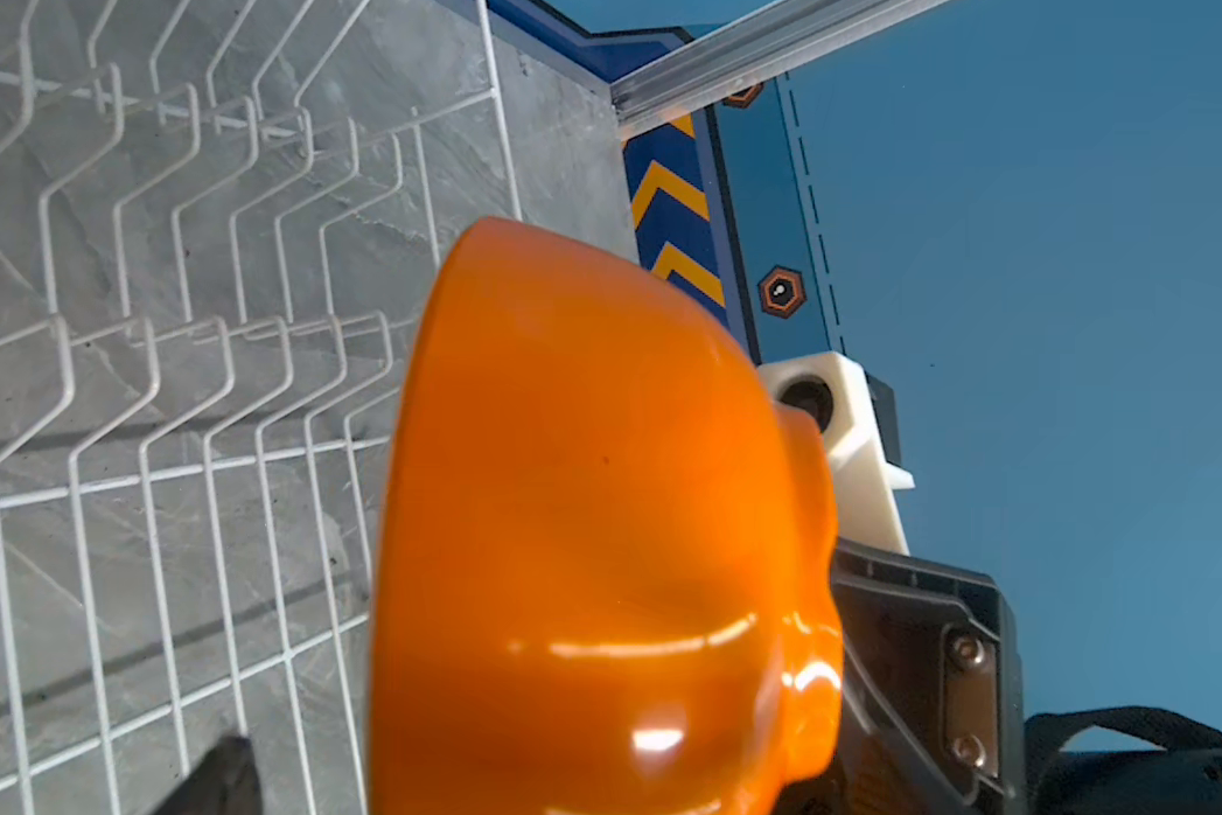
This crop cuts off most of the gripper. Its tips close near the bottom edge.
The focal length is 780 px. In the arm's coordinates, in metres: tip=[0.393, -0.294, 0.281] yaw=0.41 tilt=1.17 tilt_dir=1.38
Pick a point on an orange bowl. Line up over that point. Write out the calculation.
Orange bowl: pixel (602, 590)
Spot straight below the gripper: (521, 782)
Error right in the image ≈ -0.001 m
Error up in the image ≈ 0.020 m
Image right, in the arm's axes = (cos(yaw), sin(yaw)) = (cos(0.41), sin(0.41)) = (0.917, 0.399)
Image up, in the arm's axes = (-sin(yaw), cos(yaw)) = (-0.399, 0.917)
Move = error right × image right + error up × image up = -0.001 × (0.917, 0.399) + 0.020 × (-0.399, 0.917) = (-0.009, 0.018) m
Goal = tip + move = (0.393, -0.294) + (-0.009, 0.018) = (0.384, -0.276) m
Length of the move = √((-0.009)² + 0.018²) = 0.02012 m
Lined up before moving (within 0.02 m)? 0.02012 ≥ 0.02, so no
